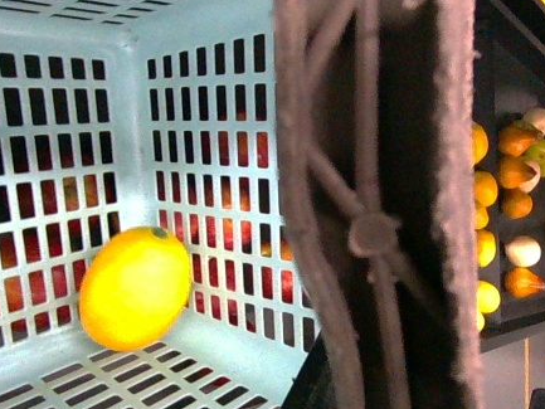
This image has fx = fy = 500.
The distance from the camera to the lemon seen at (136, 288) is 12 in.
